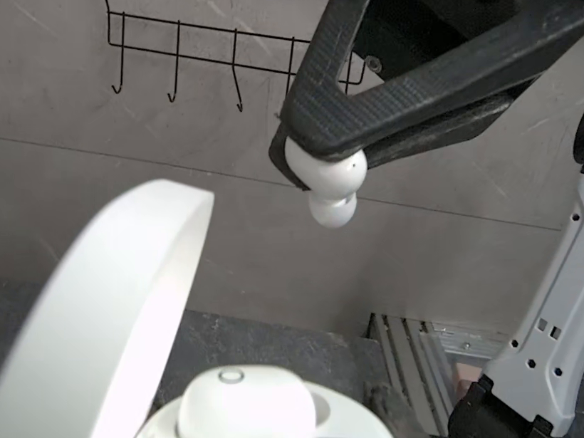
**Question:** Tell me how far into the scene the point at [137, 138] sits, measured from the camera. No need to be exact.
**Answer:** 0.66 meters from the camera.

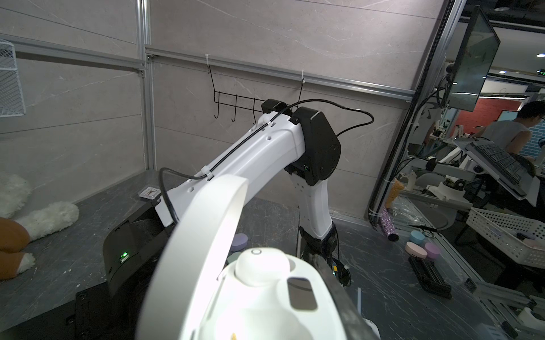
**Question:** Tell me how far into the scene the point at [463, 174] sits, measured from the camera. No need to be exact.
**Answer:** 0.64 meters from the camera.

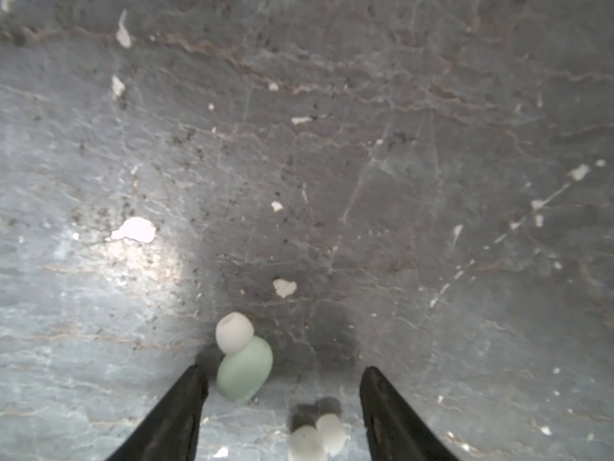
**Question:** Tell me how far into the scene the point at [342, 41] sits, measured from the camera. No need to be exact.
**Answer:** 0.08 meters from the camera.

